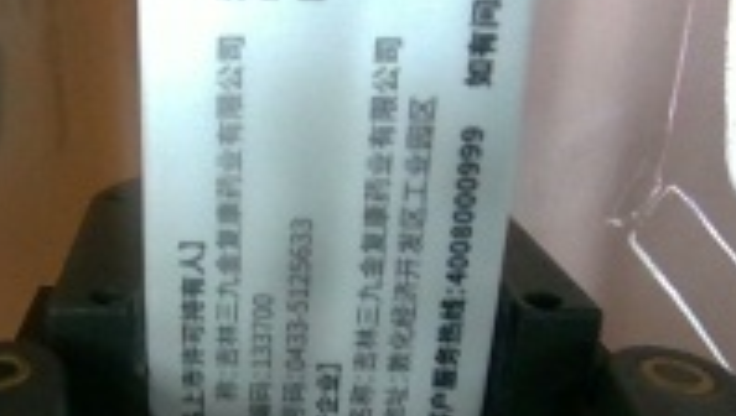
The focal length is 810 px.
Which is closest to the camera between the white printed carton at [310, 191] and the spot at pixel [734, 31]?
The white printed carton at [310, 191].
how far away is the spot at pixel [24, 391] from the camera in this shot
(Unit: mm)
Approx. 66 millimetres.
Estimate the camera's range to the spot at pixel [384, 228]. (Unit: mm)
Approx. 71 millimetres.
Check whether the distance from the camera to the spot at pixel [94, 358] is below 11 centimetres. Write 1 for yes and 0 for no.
1
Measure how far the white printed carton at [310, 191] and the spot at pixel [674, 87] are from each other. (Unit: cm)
Approx. 10.8 centimetres.
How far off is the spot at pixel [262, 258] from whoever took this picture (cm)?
Approx. 7.0 centimetres.
